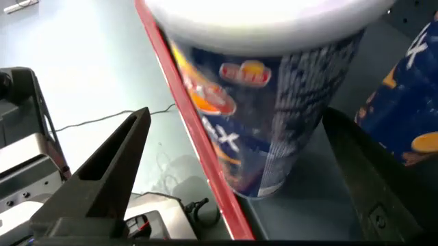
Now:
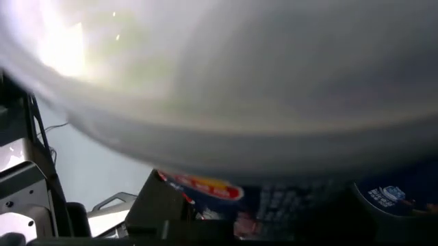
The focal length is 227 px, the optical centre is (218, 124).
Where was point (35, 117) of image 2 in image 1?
[45, 116]
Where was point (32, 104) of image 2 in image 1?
[41, 103]
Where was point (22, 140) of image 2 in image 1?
[34, 135]
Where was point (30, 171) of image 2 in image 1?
[44, 163]
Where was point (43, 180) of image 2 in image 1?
[57, 171]
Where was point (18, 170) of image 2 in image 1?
[32, 163]
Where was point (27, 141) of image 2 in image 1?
[40, 136]
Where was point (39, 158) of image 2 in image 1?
[52, 151]
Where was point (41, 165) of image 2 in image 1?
[54, 158]
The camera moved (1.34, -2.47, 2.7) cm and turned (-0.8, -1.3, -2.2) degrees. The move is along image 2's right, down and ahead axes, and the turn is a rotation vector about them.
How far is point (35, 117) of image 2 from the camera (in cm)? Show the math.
Match in image 1: (45, 116)
Lens distortion: small
With the camera's turn undone = (45, 116) rotated by (0.8, 1.3, 2.2) degrees = (53, 107)
Disparity in x = 53 - 35 = 18 px
Pixels from centre = 53 - 218 = -165 px
Depth = (focal length · move right - pixels from centre · move ahead) / disparity = (227 · 1.34 - (-165) · 2.7) / 18 = (304.18 - (-445.5)) / 18 = 749.68 / 18 = 41.6 cm
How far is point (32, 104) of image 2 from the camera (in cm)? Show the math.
Match in image 1: (41, 103)
Lens distortion: small
With the camera's turn undone = (41, 103) rotated by (0.8, 1.3, 2.2) degrees = (50, 94)
Disparity in x = 50 - 32 = 18 px
Pixels from centre = 50 - 218 = -168 px
Depth = (focal length · move right - pixels from centre · move ahead) / disparity = (227 · 1.34 - (-168) · 2.7) / 18 = (304.18 - (-453.6)) / 18 = 757.78 / 18 = 42.1 cm
